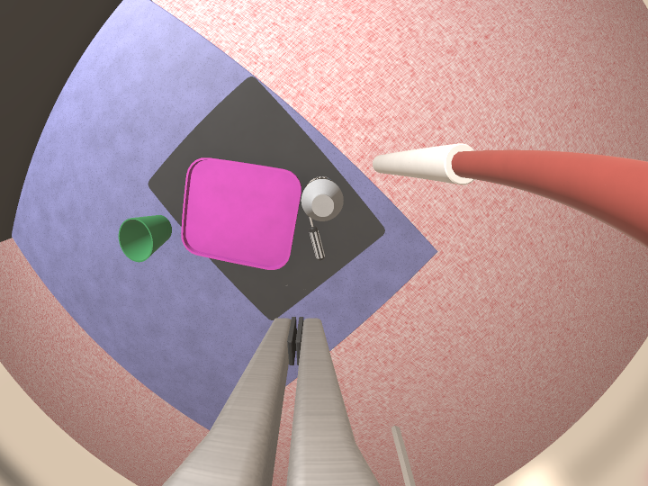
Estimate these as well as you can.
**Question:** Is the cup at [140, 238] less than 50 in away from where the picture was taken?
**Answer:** Yep.

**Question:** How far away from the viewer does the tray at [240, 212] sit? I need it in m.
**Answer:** It's 0.57 m away.

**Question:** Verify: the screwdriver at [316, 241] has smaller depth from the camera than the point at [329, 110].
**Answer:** Yep.

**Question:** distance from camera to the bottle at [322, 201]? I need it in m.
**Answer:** Roughly 0.37 m.

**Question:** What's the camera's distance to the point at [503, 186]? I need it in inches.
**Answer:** It's about 54 in away.

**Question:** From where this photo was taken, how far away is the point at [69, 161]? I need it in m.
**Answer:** That's 0.53 m.

